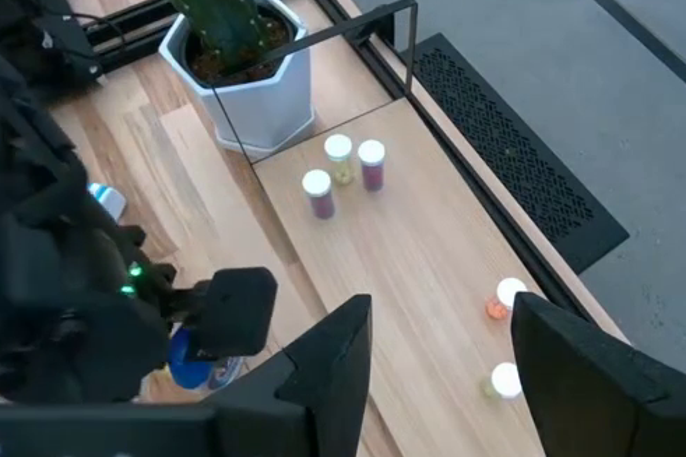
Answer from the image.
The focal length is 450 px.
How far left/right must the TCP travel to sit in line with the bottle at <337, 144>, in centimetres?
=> 7.1 centimetres left
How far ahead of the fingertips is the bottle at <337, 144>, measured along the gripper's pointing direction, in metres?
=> 0.351 metres
